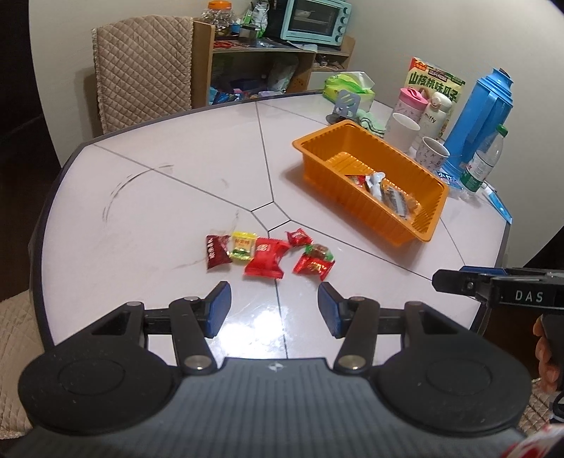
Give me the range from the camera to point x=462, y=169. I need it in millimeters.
about 603mm
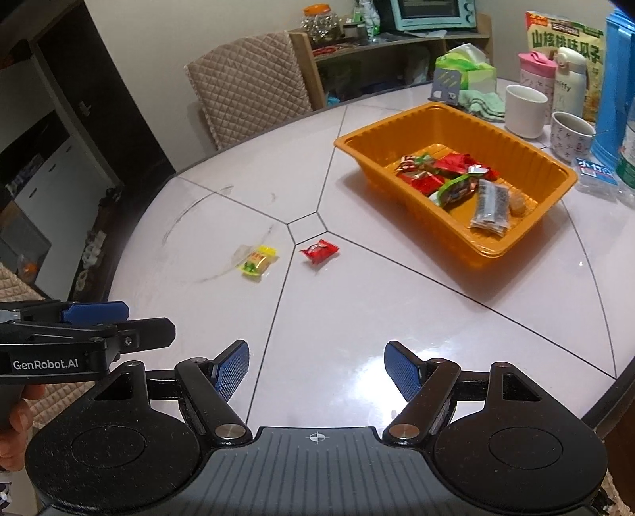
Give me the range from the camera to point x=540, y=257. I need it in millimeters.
about 277mm
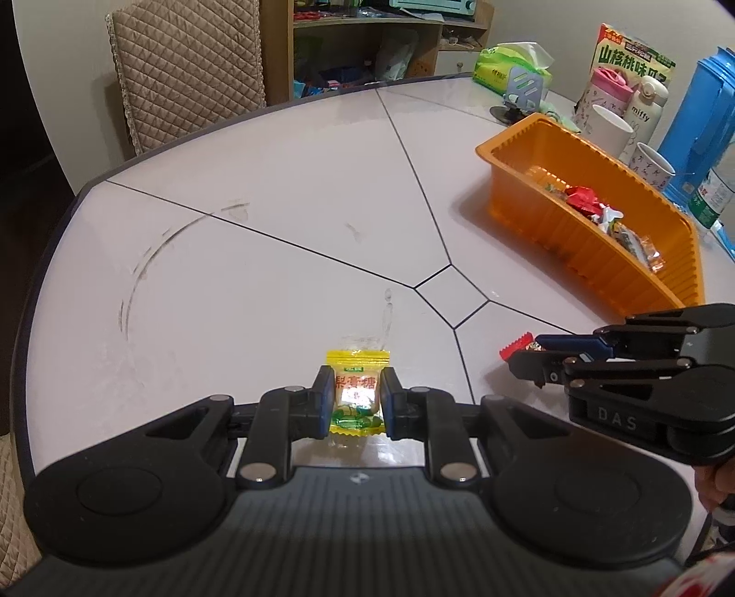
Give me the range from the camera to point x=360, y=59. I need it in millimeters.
about 1221mm
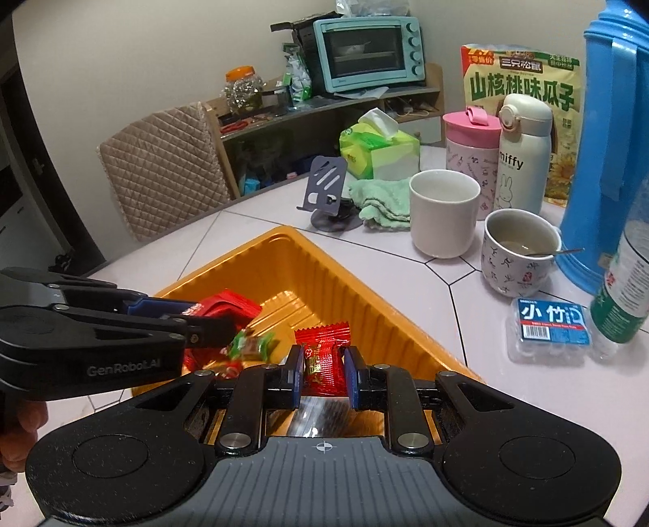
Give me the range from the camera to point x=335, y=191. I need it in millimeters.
about 396mm
